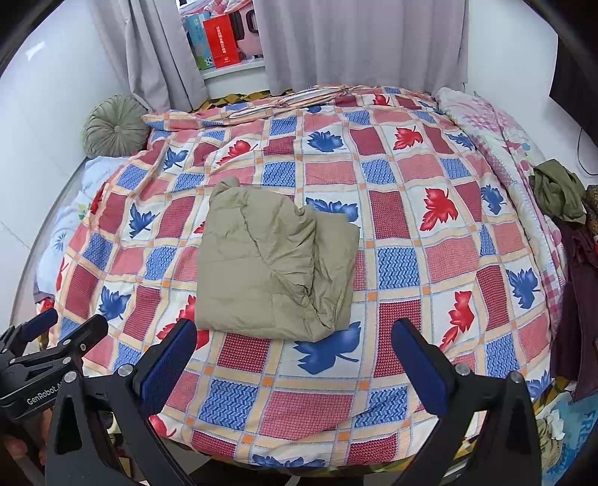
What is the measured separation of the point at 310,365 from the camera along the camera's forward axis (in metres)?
0.393

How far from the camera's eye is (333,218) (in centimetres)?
44.6

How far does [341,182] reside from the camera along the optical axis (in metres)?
0.610

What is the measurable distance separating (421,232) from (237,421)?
581mm

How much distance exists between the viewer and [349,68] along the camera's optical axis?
763 mm

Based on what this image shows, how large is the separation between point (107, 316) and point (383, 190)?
864mm

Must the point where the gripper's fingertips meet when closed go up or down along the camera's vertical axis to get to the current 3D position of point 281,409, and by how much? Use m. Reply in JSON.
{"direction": "down", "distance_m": 0.234}

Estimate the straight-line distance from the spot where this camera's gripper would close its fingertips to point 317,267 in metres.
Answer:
0.287

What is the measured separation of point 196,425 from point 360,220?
0.588 meters

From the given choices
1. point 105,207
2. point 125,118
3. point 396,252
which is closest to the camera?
point 396,252

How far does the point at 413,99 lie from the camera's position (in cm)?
78.7

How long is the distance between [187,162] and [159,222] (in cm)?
24.9

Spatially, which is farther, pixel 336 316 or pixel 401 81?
pixel 401 81

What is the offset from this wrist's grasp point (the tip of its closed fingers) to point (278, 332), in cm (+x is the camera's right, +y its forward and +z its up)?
(-2.3, 21.9, -8.4)

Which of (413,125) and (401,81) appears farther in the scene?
(401,81)

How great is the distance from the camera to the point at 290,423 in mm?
327

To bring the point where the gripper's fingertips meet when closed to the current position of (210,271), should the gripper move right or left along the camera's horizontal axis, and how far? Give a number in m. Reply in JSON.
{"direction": "left", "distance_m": 0.153}

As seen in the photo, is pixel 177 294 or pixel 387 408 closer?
pixel 387 408

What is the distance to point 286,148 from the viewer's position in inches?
25.82

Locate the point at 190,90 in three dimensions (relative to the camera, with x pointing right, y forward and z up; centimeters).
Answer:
(-53.8, 89.6, 87.3)

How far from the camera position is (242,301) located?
1.211 feet

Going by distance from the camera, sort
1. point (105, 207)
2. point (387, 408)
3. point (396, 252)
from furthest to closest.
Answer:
point (105, 207) > point (396, 252) > point (387, 408)

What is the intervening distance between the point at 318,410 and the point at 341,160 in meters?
0.645

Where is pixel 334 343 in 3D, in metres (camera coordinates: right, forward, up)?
(0.079, 0.409, -0.166)

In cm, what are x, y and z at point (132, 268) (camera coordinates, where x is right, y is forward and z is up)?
(-46.2, 55.0, -3.6)

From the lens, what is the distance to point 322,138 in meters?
0.678

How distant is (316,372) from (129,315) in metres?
0.486
